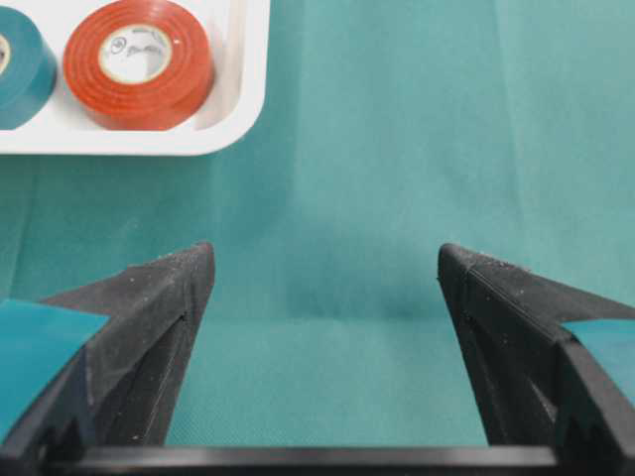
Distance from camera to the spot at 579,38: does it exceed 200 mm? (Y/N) Y
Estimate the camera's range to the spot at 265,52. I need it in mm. 296
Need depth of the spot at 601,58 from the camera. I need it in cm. 34.0
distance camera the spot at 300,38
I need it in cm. 34.8
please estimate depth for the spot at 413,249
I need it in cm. 29.8
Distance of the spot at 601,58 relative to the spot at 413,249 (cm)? 15.5
